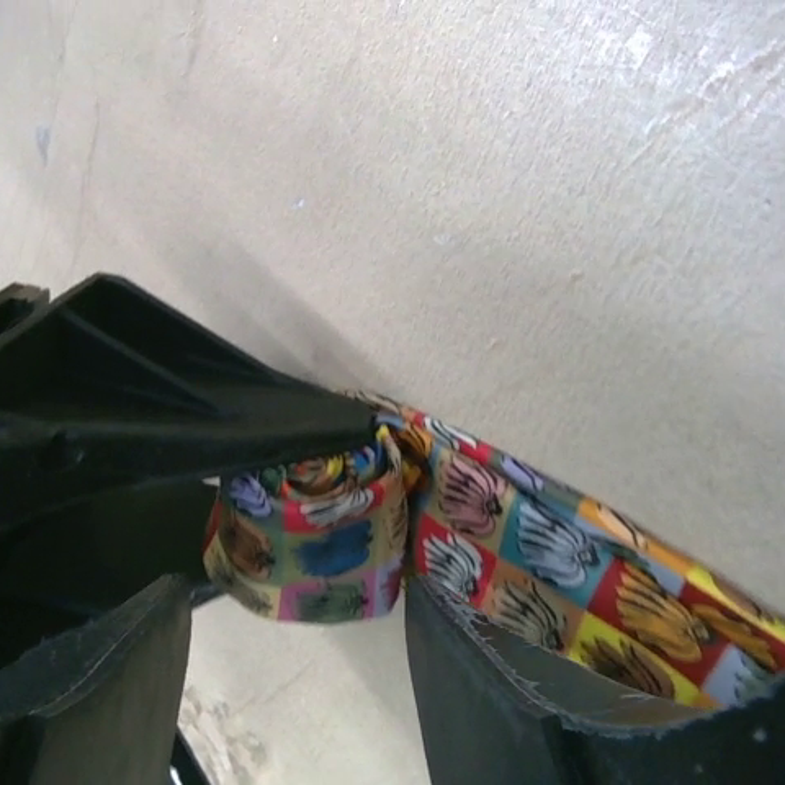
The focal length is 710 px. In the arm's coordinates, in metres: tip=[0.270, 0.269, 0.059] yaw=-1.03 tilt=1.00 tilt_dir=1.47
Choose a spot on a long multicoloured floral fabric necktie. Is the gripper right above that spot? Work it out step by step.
Long multicoloured floral fabric necktie: at (422, 506)
Spot straight below the gripper: (402, 536)
Error right in the picture ≈ -0.004 m
Error up in the picture ≈ 0.005 m
Picture right, in the arm's axes = (cos(yaw), sin(yaw)) = (cos(-1.03), sin(-1.03)) = (0.515, -0.857)
Picture up, in the arm's axes = (-sin(yaw), cos(yaw)) = (0.857, 0.515)
Move = error right × picture right + error up × picture up = -0.004 × (0.515, -0.857) + 0.005 × (0.857, 0.515) = (0.002, 0.006) m
Goal = tip + move = (0.270, 0.269) + (0.002, 0.006) = (0.272, 0.275) m
Length of the move = √(0.002² + 0.006²) = 0.006 m
Lined up (within 0.02 m)? 0.006 < 0.02, so yes
